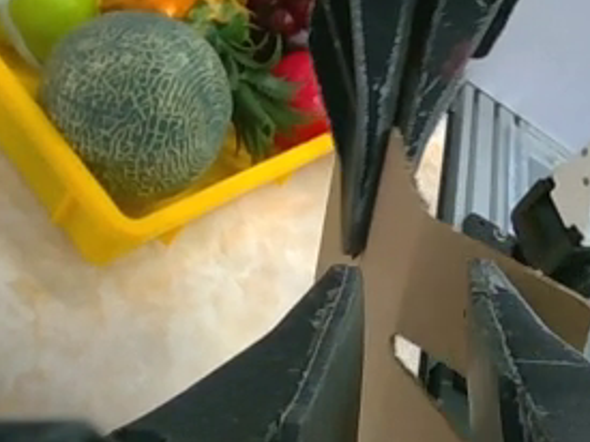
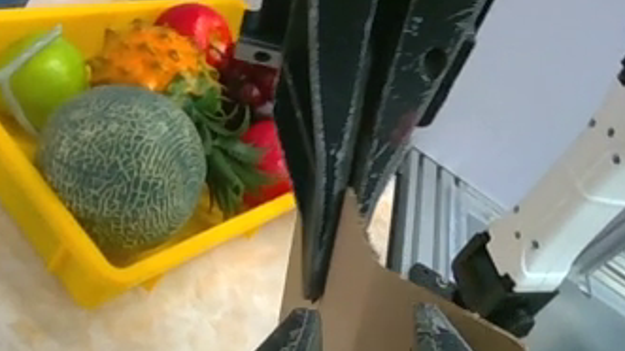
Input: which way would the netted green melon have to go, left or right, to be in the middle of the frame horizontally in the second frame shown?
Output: Right.
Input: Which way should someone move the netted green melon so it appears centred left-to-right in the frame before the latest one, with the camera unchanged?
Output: Right.
